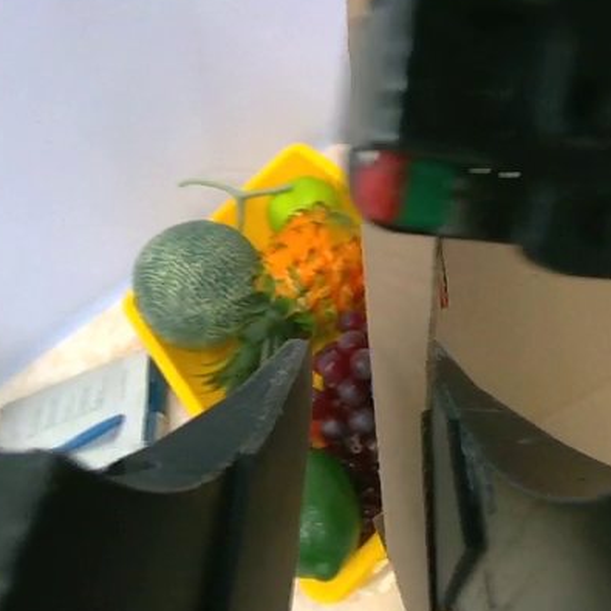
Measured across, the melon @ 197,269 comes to 106 millimeters.
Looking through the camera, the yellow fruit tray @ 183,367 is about 529 millimeters away.
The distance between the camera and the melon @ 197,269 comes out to 508 millimeters.
